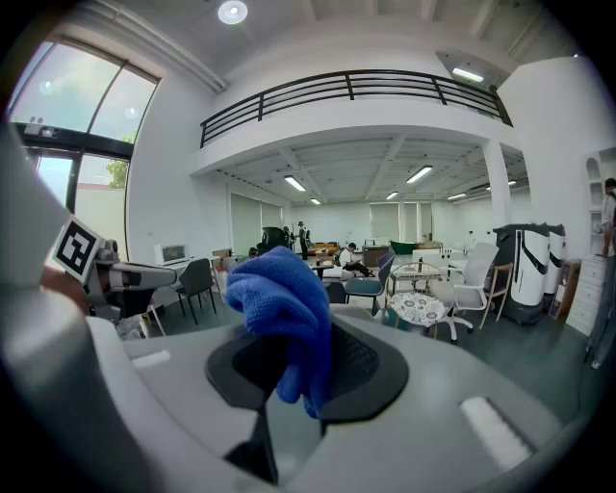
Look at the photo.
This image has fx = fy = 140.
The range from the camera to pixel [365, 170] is 351 centimetres.
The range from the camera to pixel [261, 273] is 8 centimetres.
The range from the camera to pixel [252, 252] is 448 centimetres.
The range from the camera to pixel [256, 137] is 184 centimetres.
